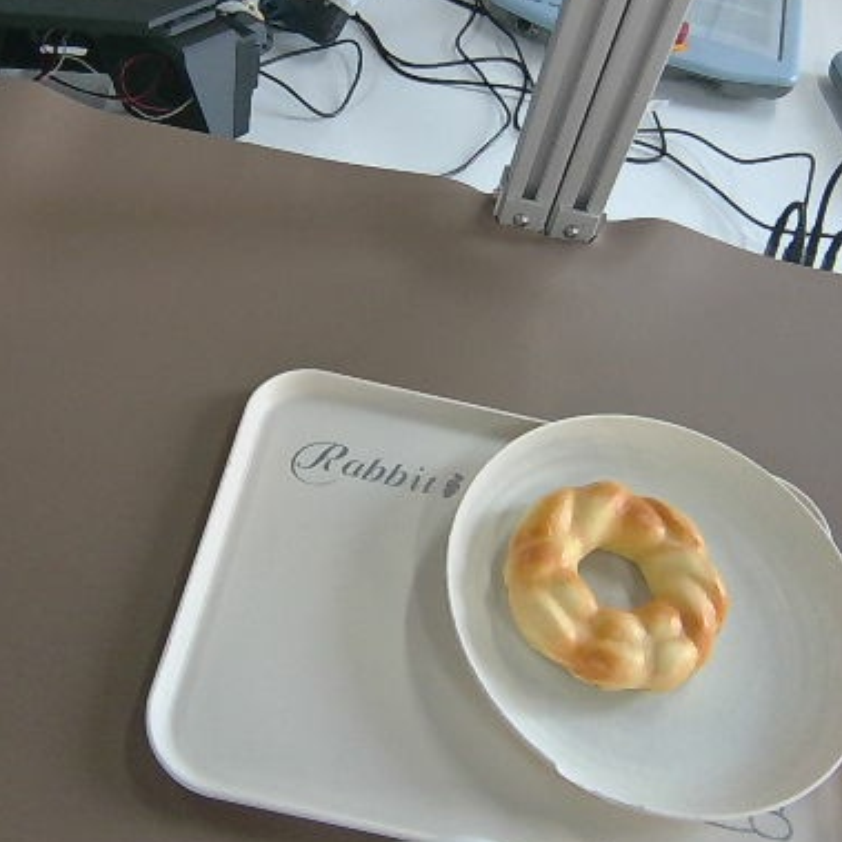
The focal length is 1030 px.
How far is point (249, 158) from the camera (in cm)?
66.1
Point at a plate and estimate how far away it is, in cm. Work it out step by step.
Location: (756, 729)
Edge pixels: (477, 473), (838, 762)
Size in pixels = √((838 - 477)² + (762 - 473)²) = 462 px
Actual size ≈ 19.7 cm
Distance = focal length · actual size / size in pixels = 1030 · 19.7 / 462 = 43.9 cm
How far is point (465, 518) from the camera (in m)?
0.49
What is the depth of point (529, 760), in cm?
43.9
